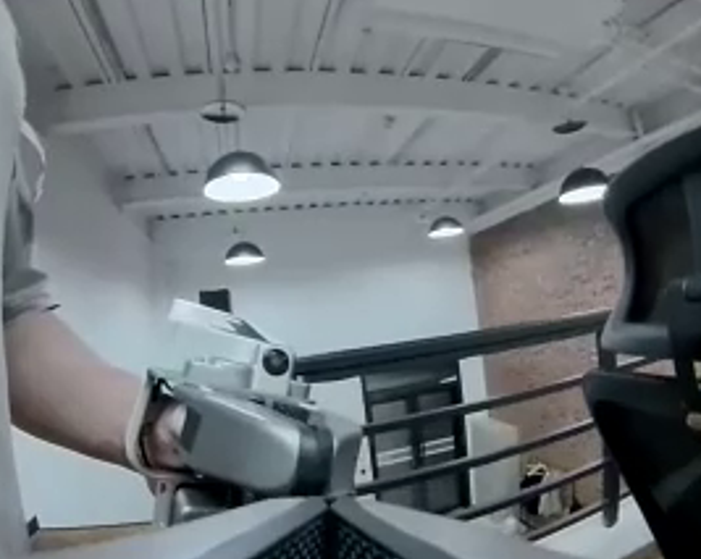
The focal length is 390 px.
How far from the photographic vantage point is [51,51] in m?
1.976

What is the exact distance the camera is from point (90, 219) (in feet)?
10.733

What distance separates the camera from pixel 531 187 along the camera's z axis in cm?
553.9

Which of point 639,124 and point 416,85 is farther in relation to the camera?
point 639,124

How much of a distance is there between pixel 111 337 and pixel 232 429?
4193 mm

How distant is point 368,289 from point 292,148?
276.6 cm

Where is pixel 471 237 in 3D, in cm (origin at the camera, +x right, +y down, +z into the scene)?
(210.9, -74.8, 681.9)

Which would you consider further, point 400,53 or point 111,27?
point 400,53

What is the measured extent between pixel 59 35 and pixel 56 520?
3047 mm

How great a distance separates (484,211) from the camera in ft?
21.585

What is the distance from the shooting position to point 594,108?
3604mm

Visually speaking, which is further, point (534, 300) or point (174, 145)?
point (534, 300)

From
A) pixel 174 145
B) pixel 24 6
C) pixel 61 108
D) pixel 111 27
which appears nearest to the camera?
pixel 24 6

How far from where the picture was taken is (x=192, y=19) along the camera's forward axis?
2115 millimetres

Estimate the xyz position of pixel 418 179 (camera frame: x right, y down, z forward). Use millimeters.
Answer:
(883, -1297, 5075)

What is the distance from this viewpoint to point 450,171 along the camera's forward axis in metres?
5.209

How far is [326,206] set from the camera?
6197 mm

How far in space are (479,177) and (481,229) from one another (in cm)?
152.9

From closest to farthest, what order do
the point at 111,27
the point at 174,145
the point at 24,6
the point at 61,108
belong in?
the point at 24,6
the point at 111,27
the point at 61,108
the point at 174,145

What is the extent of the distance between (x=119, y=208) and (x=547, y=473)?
267.53 inches

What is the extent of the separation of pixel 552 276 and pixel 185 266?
5291 millimetres

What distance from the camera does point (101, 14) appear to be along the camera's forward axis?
6.120ft

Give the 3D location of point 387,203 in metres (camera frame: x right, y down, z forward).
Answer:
(0.601, -1.247, 6.450)
